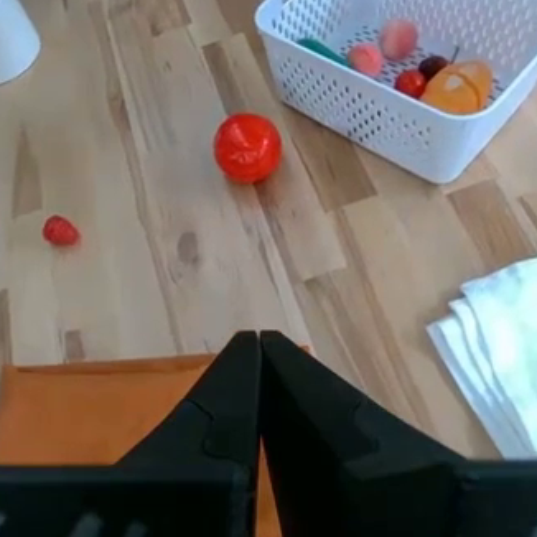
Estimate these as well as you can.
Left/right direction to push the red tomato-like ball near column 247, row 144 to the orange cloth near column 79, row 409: left.
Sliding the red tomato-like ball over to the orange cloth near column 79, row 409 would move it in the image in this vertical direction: down.
